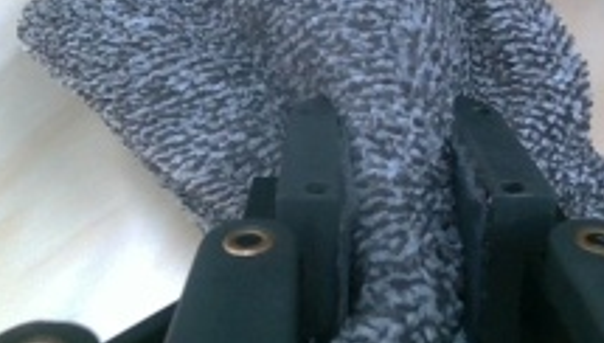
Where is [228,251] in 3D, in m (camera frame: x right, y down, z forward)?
(-0.008, 0.008, 0.067)

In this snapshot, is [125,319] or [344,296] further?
[125,319]

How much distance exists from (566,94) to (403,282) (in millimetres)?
40

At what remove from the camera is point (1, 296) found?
0.144m

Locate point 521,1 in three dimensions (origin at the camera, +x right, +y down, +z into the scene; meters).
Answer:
(0.036, -0.028, 0.096)

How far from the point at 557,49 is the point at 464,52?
15 millimetres

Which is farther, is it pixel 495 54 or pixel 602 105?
pixel 602 105

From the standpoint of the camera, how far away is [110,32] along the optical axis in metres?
0.101

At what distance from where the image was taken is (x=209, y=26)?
0.099m

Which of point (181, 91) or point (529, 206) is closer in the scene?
point (529, 206)

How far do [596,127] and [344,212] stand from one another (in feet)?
0.416

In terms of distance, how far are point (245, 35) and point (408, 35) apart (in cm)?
2.6

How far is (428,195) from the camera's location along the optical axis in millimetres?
84

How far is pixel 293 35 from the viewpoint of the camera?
0.094 m

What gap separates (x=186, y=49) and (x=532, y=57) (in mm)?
55

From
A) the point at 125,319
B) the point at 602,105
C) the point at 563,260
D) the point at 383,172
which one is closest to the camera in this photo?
the point at 563,260

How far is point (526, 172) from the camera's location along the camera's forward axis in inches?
2.94

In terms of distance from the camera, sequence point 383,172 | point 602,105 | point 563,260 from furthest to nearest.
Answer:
point 602,105 → point 383,172 → point 563,260

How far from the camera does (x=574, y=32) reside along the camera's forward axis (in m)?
0.187

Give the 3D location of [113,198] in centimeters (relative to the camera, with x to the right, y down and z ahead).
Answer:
(-4.6, 0.6, 15.5)

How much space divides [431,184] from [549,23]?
0.036 metres

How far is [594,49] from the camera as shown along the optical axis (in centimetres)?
18.4

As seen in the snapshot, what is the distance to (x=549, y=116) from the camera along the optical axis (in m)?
0.091
